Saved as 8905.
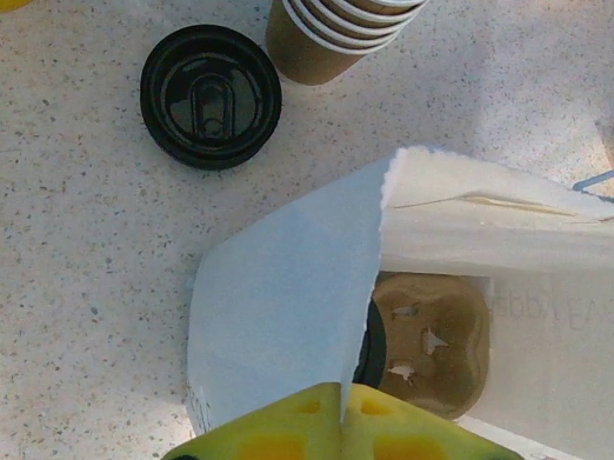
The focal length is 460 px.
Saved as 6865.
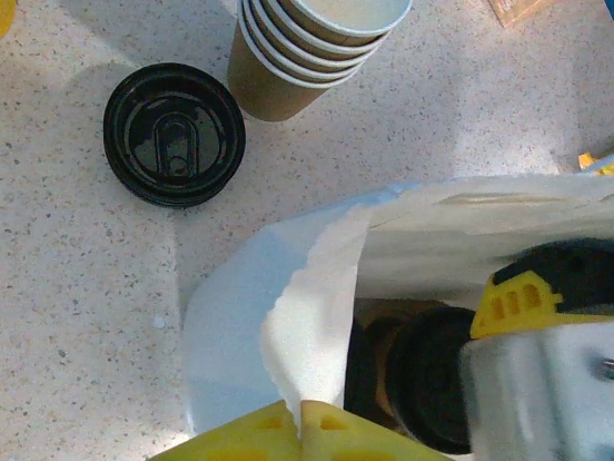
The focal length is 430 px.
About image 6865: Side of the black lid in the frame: left.
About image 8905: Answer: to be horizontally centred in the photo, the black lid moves right.
